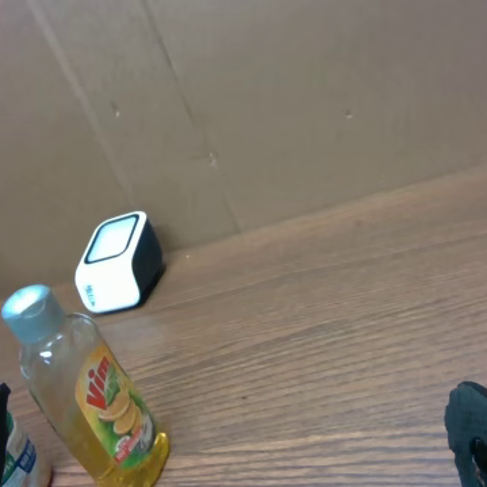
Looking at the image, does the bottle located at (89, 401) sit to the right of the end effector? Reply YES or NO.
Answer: NO.
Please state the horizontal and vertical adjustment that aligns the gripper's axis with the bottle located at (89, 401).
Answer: You'd move 9.7 centimetres left and 13.9 centimetres down.
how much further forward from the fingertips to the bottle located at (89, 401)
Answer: 14.1 centimetres in the pointing direction.
